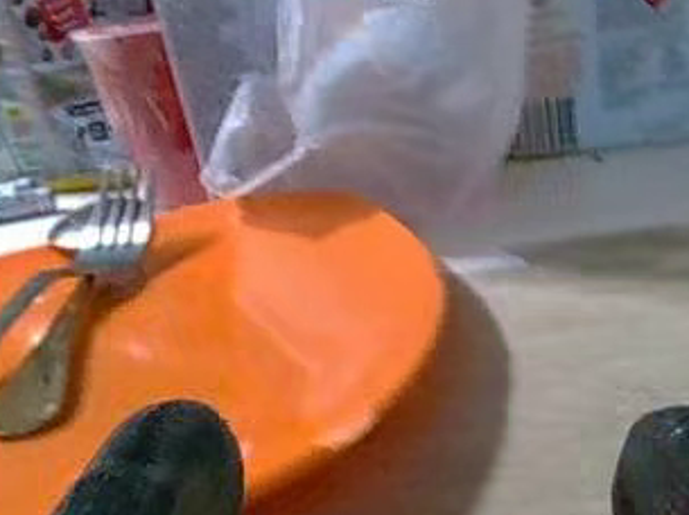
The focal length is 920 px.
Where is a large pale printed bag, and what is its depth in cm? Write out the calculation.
Location: (391, 98)
Endpoints: (279, 8), (525, 45)
Size in the image = sqrt((525 - 279)**2 + (45 - 8)**2) = 249 px
Actual size ~ 8.1 cm
Distance = focal length * actual size / size in the image = 920 * 8.1 / 249 = 29.9 cm
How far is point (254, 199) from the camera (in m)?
0.323
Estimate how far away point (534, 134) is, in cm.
39.1
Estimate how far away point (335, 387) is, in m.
0.198
